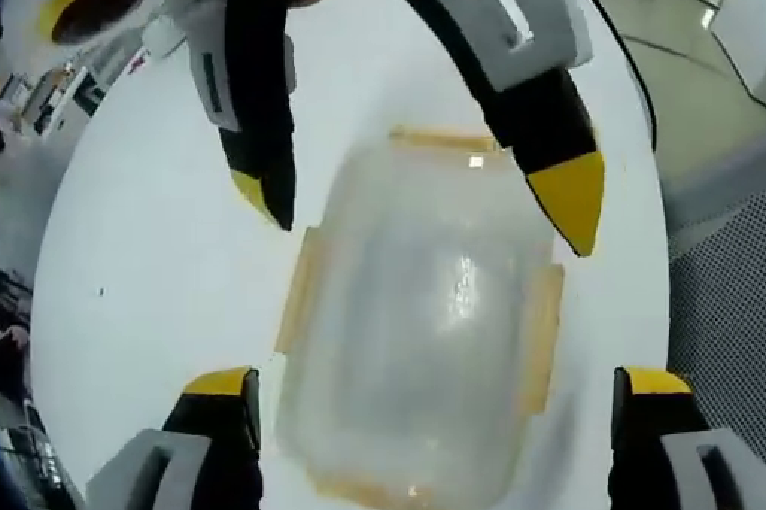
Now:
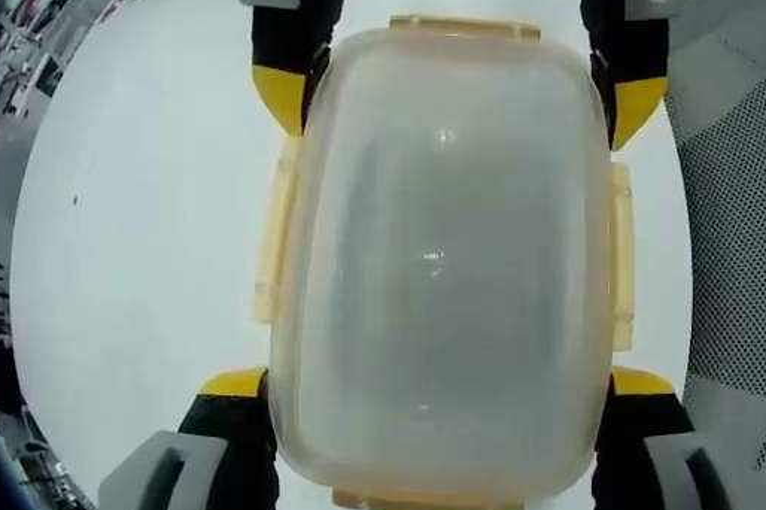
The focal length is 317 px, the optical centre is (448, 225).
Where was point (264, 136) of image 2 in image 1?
[270, 325]
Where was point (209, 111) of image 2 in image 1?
[219, 272]
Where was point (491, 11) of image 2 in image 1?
[496, 194]
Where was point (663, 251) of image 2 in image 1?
hidden
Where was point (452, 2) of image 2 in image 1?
[455, 179]
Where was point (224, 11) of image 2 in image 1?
hidden
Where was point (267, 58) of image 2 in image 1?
moved
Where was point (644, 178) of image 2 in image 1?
hidden
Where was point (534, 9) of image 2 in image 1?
hidden
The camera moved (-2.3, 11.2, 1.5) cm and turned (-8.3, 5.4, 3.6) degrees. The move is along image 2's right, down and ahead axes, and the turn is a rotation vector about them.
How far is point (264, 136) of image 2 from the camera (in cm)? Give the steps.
Same point in image 1: (270, 325)
Lens distortion: too large to triangulate
Depth by eye ≈ 17.7 cm
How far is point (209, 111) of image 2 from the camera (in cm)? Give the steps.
Same point in image 1: (219, 272)
Lens distortion: too large to triangulate
Depth by eye ≈ 18.2 cm
